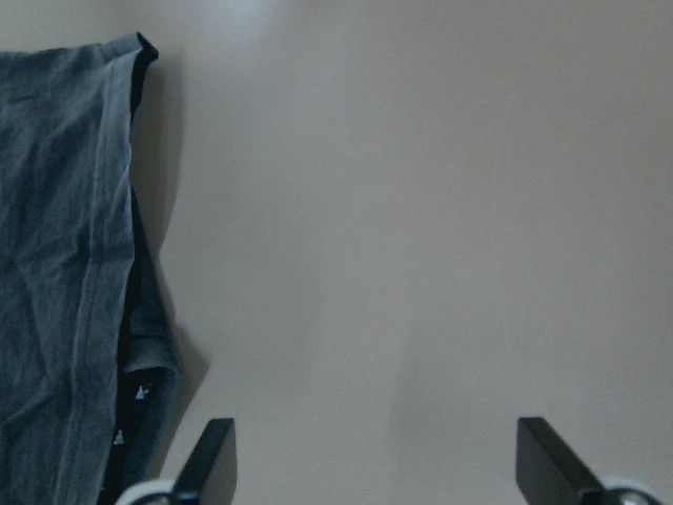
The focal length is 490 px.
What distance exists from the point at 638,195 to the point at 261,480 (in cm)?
26.3

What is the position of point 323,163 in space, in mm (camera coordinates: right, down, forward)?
(-9, -52, 293)

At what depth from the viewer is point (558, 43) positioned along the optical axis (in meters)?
0.34

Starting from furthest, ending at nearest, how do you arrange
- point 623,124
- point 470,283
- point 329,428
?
point 623,124 > point 470,283 > point 329,428

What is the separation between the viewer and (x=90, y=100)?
11.98 inches

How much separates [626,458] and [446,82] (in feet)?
0.78

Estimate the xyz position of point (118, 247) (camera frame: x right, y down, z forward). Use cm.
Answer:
(-11.9, -0.2, 26.3)

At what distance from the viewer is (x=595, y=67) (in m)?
0.33

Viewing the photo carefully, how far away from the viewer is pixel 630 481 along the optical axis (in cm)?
22.0

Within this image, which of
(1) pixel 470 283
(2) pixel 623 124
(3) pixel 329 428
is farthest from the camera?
(2) pixel 623 124

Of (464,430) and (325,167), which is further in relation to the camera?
(325,167)

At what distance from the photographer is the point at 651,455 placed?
22.5 cm

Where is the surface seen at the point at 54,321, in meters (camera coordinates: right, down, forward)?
(-0.145, 0.036, 0.248)

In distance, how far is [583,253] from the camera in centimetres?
27.1

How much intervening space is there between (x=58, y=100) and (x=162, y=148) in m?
0.08

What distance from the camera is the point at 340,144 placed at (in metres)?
0.30

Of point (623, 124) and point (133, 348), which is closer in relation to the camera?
point (133, 348)

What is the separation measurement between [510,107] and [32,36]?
326 mm

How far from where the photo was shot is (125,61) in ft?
1.02

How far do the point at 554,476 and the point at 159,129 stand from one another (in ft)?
0.92

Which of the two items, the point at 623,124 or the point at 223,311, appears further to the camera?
the point at 623,124

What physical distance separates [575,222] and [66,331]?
28.2cm

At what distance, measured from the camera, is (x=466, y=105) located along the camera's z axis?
0.32 meters
